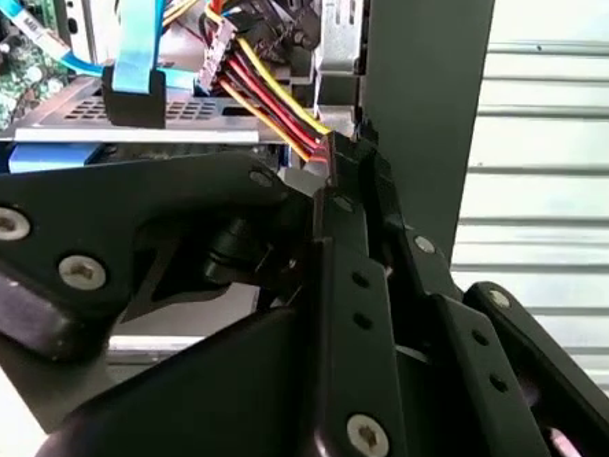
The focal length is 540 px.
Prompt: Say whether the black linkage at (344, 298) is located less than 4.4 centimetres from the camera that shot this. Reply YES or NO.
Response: NO

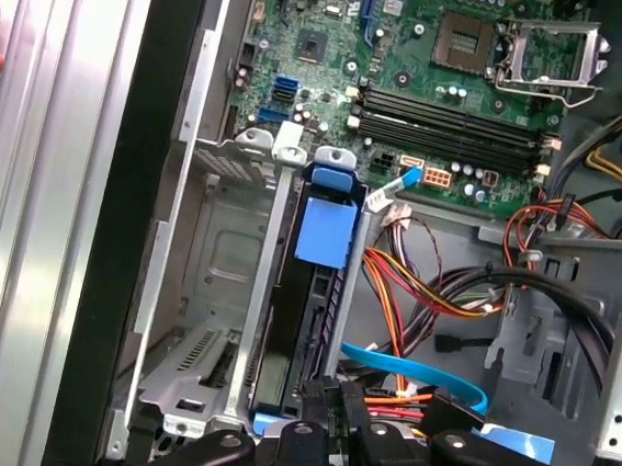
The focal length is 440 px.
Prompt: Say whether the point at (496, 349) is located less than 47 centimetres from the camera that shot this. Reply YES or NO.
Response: YES

